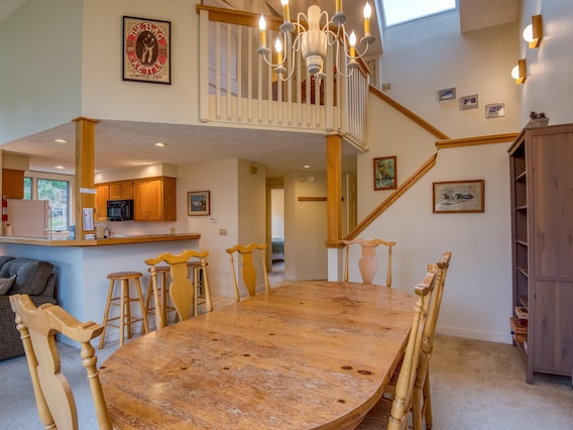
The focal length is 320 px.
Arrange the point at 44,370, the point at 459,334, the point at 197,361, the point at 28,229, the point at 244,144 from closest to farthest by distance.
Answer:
the point at 44,370 < the point at 197,361 < the point at 459,334 < the point at 244,144 < the point at 28,229

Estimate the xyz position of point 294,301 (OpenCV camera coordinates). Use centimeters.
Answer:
(5, 56, 208)

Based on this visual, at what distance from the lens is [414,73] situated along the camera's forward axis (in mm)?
5962

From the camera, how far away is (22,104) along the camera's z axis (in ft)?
13.9

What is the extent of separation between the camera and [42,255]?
12.5 ft

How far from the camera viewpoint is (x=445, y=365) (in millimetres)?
2705

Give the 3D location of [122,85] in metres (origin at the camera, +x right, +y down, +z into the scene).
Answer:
(-1.77, -1.40, 3.48)

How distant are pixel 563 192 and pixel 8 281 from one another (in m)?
4.98

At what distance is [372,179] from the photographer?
491cm

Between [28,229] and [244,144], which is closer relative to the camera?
[244,144]

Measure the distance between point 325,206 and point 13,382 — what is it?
554 cm

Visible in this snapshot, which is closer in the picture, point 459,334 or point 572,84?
point 572,84

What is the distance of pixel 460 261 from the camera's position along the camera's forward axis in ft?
11.2

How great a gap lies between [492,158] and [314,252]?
4.18m

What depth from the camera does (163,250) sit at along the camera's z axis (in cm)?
400

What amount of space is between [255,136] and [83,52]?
6.57 ft

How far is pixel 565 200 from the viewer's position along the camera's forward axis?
2268mm

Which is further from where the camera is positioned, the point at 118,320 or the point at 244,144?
the point at 244,144

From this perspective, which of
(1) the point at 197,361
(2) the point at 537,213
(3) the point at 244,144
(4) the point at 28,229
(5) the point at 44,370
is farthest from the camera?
(4) the point at 28,229

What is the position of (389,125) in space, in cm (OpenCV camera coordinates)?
(154, -133, 474)

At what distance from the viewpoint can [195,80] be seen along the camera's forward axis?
3.64 meters

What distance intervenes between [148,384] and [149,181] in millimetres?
5728

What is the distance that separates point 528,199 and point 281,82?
125 inches
